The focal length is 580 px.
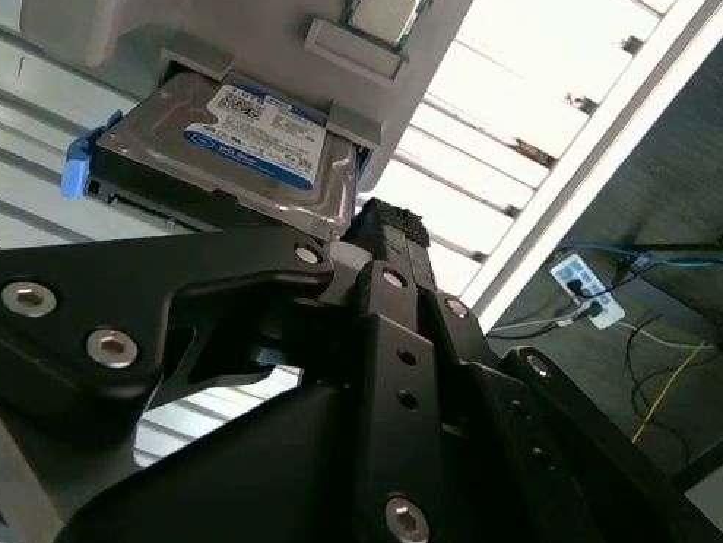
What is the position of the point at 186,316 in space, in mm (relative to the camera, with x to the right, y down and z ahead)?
(-28, 7, 93)

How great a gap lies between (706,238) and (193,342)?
4.845 ft

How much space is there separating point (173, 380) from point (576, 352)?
5.067 ft

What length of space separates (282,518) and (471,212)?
0.340m

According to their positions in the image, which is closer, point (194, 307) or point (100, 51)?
point (194, 307)

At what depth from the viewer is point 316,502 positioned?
72mm

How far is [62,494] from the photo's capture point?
0.215ft

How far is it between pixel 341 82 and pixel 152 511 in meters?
0.307

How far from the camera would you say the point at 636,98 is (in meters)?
0.346

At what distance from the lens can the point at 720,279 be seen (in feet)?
4.419

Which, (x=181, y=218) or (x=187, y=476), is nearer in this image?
(x=187, y=476)

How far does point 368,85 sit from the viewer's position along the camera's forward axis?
13.27 inches

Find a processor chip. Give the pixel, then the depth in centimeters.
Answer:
(387,0), 30.4 centimeters

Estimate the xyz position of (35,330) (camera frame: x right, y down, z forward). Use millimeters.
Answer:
(-40, 7, 70)

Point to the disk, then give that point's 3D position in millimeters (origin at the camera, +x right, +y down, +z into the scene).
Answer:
[259, 140], at (-48, -61, 269)

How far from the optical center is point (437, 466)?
0.077 meters

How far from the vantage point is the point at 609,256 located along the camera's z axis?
1.350 metres

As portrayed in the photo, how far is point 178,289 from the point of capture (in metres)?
0.090

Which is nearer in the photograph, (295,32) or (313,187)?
(313,187)
